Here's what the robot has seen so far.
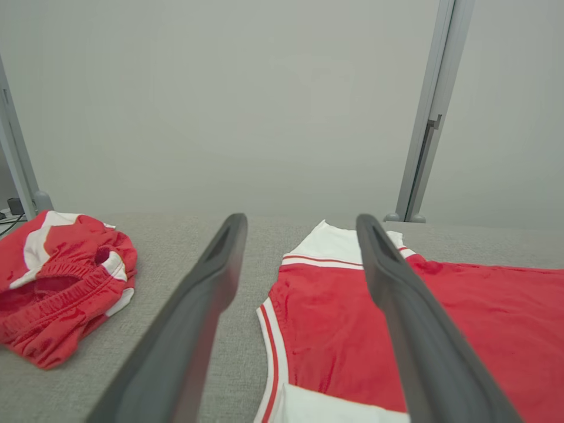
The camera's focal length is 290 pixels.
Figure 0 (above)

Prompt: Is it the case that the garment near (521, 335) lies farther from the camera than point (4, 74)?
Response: no

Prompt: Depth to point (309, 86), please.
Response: approximately 62.9 centimeters

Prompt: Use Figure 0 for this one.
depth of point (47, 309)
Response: approximately 24.0 centimeters

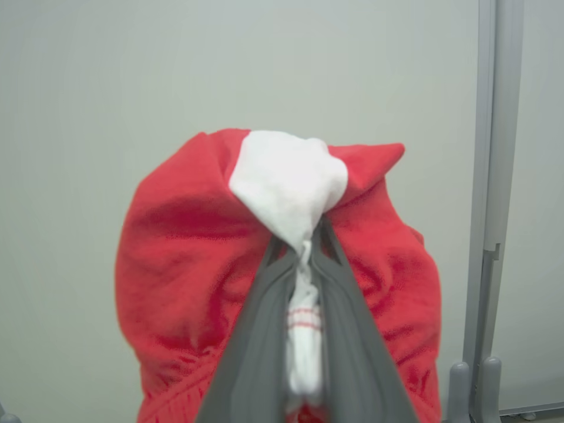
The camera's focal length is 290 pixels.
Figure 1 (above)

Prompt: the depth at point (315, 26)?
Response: approximately 41.2 centimeters

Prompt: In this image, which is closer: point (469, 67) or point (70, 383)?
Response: point (469, 67)

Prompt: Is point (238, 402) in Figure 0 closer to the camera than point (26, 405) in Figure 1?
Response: yes

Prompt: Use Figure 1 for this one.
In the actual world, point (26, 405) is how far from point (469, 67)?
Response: approximately 110.1 centimeters

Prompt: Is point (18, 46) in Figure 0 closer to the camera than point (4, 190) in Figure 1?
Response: no

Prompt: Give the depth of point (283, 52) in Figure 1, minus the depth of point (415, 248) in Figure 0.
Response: 5.7 centimeters

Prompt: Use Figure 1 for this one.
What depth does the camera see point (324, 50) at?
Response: approximately 42.0 centimeters

